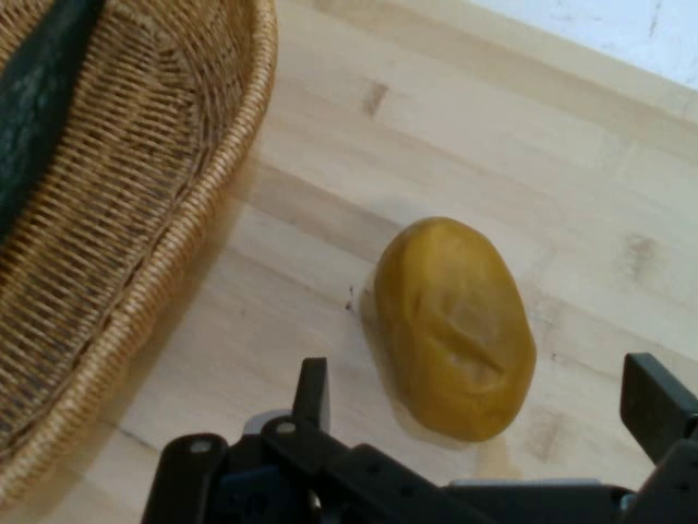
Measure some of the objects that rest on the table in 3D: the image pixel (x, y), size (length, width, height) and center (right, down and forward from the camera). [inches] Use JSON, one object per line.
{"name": "yellow potato", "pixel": [453, 321], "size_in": [3.3, 2.1, 2.0], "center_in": [1.6, 1.2, 10.8]}

